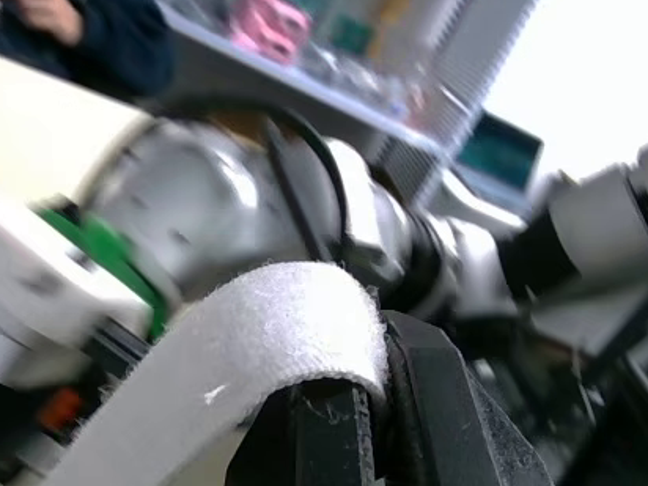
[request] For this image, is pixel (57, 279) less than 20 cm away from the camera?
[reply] yes
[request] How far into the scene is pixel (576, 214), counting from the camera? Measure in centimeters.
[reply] 31.7 cm
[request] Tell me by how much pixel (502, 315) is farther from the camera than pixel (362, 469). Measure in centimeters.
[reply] 26.8 cm
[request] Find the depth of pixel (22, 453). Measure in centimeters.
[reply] 16.1 cm
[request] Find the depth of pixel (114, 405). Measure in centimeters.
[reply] 7.8 cm
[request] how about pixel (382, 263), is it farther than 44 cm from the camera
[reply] no
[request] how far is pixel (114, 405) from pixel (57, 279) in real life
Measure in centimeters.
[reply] 5.4 cm
